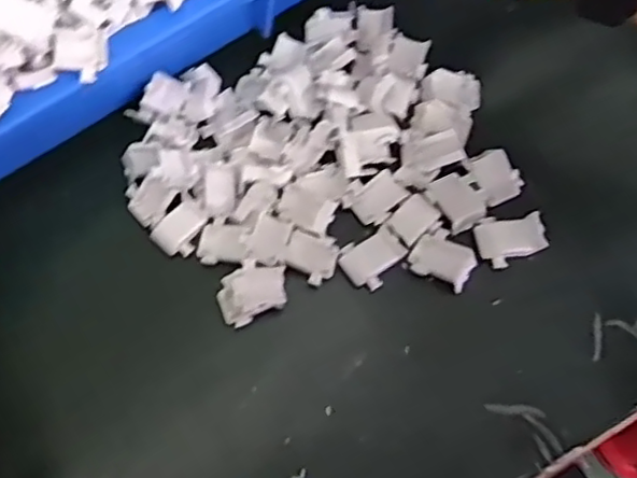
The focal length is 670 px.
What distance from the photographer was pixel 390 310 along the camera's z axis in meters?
0.399

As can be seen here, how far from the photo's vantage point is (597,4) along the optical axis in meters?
0.350

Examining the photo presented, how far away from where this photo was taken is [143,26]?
0.355m

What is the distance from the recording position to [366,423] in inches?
14.81

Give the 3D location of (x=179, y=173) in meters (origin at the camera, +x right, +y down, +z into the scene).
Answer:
(-0.084, -0.039, 0.396)

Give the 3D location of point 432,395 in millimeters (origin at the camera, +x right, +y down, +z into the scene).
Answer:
(58, 85, 386)

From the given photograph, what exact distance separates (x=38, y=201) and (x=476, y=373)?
28.0 centimetres

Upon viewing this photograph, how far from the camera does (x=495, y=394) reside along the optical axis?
15.52 inches

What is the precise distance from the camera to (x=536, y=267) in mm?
418

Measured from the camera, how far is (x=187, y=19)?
0.358 metres

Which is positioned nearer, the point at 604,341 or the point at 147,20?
the point at 147,20

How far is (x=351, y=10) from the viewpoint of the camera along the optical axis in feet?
1.455

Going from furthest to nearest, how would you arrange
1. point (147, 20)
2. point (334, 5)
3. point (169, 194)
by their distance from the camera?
point (334, 5) → point (169, 194) → point (147, 20)

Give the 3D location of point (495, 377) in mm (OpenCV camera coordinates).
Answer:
(93, 75, 396)

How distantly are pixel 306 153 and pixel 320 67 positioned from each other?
0.059 meters

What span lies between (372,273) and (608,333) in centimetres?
13.1

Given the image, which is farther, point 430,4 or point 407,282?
point 430,4

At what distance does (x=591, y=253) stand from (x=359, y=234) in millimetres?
138

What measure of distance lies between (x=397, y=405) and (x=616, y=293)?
149mm

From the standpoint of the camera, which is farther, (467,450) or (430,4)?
(430,4)

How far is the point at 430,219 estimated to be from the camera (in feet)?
1.362

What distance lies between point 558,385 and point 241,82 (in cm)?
25.5

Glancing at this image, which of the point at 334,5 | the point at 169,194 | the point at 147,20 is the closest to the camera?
the point at 147,20
